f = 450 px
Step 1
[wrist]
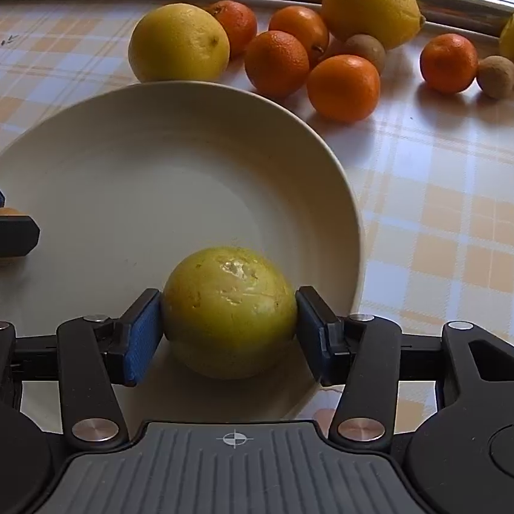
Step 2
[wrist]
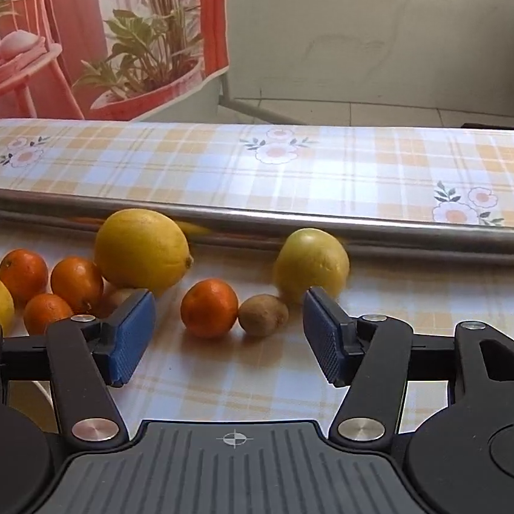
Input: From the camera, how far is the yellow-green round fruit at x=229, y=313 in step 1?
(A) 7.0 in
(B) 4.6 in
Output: (B) 4.6 in
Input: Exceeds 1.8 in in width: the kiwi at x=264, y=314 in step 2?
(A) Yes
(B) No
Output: (B) No
